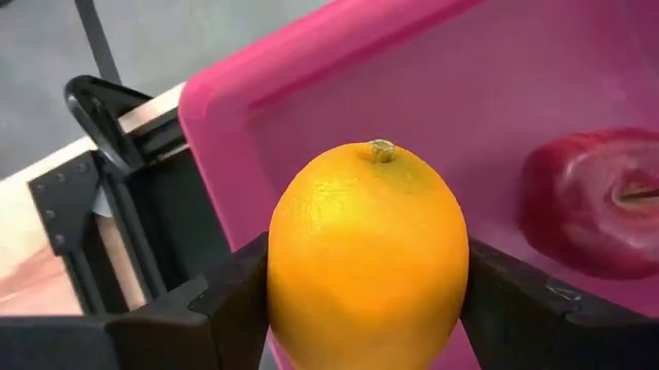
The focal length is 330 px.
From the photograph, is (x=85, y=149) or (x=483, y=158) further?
(x=85, y=149)

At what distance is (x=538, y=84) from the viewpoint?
0.20 meters

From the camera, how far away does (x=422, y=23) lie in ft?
0.65

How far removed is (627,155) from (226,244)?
232mm

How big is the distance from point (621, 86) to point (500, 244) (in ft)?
0.37

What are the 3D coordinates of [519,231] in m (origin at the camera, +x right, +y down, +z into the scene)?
(0.115, 0.027, 0.204)

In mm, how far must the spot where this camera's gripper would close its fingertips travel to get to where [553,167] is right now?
94

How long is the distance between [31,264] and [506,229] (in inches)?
14.06

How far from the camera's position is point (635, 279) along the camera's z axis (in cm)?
13.6

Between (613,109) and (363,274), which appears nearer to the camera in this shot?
(363,274)

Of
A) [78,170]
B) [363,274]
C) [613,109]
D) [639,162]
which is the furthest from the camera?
[78,170]

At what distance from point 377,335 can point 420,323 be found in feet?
0.04

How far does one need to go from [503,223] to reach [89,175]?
287 mm

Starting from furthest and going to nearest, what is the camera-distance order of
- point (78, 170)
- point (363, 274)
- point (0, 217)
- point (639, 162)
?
1. point (0, 217)
2. point (78, 170)
3. point (639, 162)
4. point (363, 274)

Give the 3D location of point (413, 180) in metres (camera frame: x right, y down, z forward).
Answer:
(0.020, -0.002, 0.082)

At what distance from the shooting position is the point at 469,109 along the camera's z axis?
20.6 cm

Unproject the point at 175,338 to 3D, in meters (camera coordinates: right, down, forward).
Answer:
(-0.023, 0.022, 0.048)

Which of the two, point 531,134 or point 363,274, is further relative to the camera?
point 531,134

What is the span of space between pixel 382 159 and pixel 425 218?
0.02 meters

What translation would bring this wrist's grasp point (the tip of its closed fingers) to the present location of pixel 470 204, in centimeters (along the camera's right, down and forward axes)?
(7.7, -0.9, 10.0)

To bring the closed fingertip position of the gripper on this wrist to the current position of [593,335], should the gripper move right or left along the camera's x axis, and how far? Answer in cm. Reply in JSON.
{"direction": "right", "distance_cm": 3.1}

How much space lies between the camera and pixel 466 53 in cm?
20.4

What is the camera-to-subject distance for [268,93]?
0.710 ft

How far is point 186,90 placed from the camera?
175mm

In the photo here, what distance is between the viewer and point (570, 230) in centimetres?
13.6

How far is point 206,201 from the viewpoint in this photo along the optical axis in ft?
0.81

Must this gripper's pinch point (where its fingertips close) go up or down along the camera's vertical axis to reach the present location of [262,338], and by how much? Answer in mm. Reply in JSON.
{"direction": "down", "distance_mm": 20}
